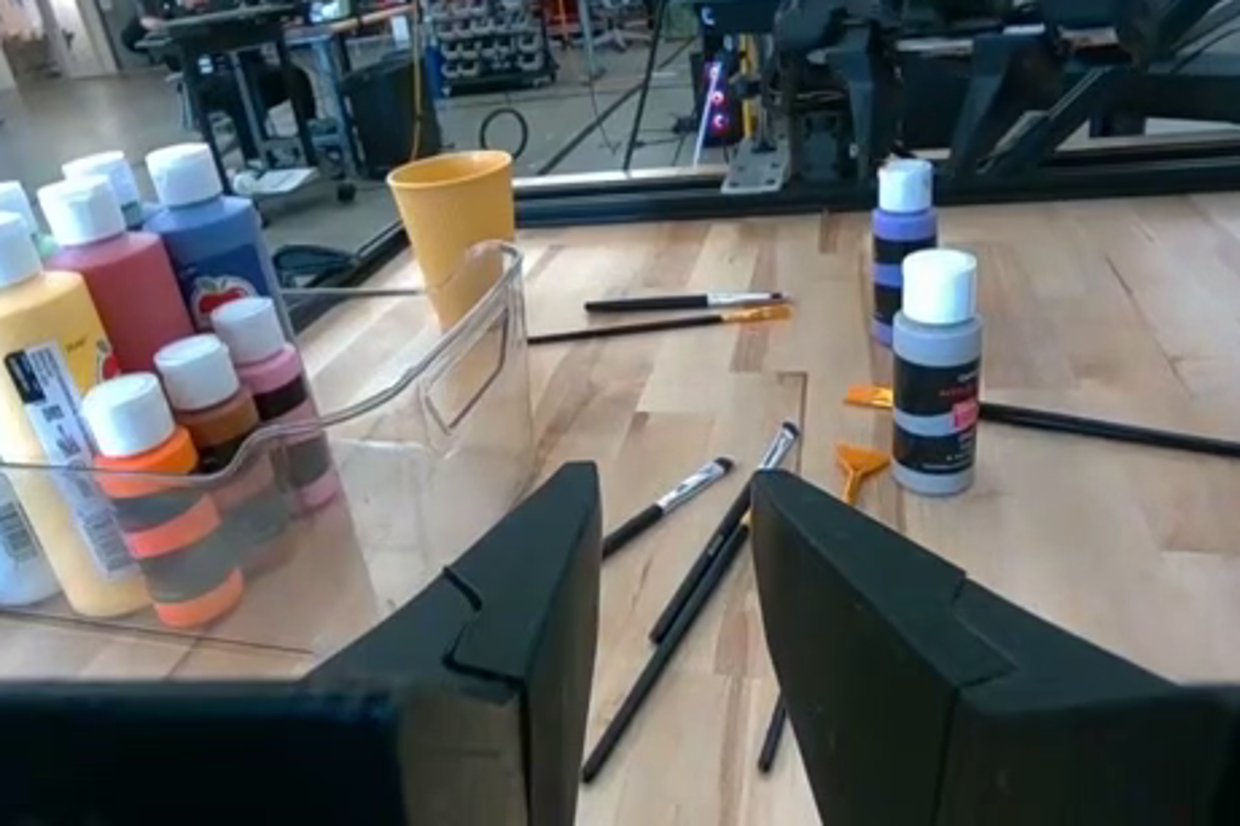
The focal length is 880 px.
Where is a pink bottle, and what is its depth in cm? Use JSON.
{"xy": [119, 259], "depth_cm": 35.0}
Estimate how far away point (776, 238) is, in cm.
64.3
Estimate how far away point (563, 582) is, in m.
0.075
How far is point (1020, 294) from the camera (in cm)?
51.6
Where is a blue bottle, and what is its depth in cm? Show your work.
Location: (203, 221)
Edges: (169, 259), (259, 231)
Span in the image = √((259 - 169)² + (259 - 231)²) = 94 px
Real span ≈ 4.0 cm
Distance = focal length · real span / span in the image = 880 · 4.0 / 94 = 37.4 cm
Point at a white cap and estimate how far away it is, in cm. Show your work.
Location: (940, 273)
Edges: (938, 251), (938, 324)
Span in the image = 324 - 251 = 73 px
Real span ≈ 2.8 cm
Distance = focal length · real span / span in the image = 880 · 2.8 / 73 = 33.8 cm
